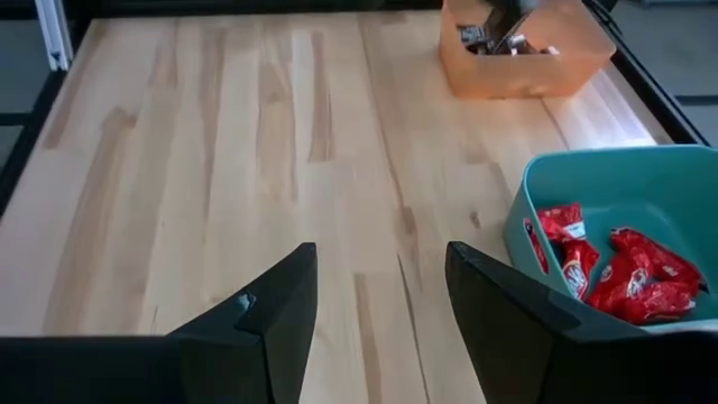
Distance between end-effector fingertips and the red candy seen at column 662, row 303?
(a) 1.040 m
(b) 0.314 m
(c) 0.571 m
(b) 0.314 m
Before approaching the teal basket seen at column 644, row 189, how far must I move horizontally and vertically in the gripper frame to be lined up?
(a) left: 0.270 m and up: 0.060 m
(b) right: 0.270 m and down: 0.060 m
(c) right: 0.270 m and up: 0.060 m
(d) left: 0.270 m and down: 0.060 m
(b) right: 0.270 m and down: 0.060 m
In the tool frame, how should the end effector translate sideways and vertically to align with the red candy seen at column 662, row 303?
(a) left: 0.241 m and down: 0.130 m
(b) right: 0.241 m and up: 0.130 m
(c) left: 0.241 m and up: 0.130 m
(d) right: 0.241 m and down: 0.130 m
(d) right: 0.241 m and down: 0.130 m
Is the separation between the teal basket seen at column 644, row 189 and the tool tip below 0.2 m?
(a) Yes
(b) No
(b) No
